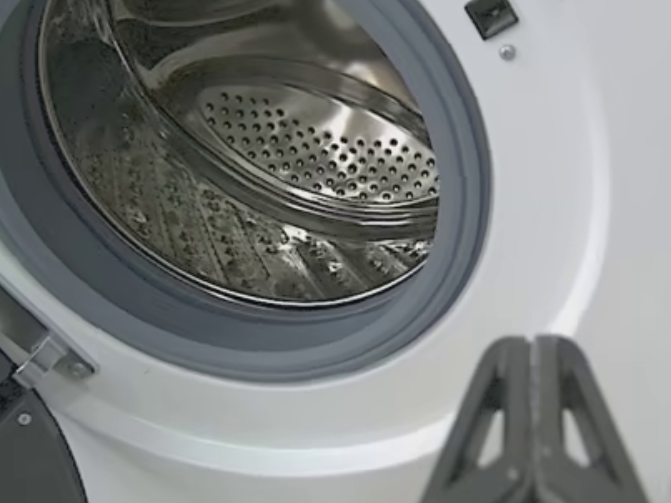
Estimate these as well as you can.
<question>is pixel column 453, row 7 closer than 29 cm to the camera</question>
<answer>no</answer>
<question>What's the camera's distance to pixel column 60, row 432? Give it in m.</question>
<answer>0.65</answer>
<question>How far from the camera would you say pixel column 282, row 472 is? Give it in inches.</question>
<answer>26</answer>
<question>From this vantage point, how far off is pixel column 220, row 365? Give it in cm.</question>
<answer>65</answer>
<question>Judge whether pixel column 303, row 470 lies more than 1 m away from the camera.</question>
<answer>no</answer>
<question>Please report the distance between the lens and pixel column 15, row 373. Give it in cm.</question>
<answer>64</answer>
